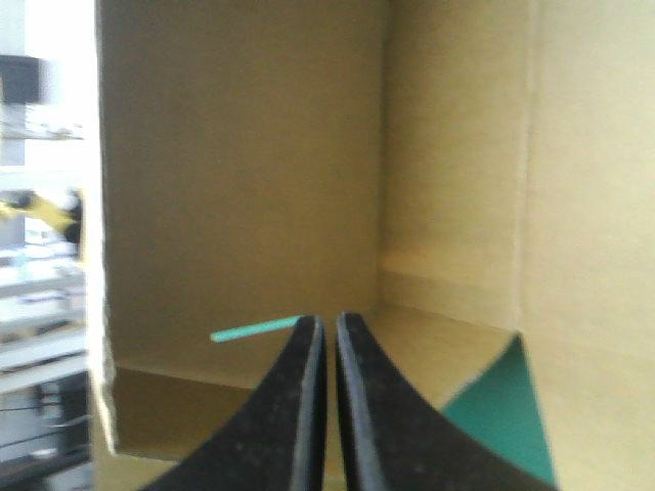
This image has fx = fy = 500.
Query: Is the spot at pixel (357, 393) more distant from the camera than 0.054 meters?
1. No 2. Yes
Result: 2.
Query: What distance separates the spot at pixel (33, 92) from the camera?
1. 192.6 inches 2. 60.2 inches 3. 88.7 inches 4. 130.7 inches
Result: 4.
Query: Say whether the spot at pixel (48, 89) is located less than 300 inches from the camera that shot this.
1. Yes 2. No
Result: 1.
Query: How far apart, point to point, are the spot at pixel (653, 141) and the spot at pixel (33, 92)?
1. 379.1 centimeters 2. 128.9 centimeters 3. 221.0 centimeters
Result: 1.
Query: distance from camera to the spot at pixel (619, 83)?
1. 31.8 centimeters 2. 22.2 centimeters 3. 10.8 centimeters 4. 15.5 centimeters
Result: 2.
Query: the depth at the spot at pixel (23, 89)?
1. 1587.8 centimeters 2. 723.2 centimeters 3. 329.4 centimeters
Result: 3.
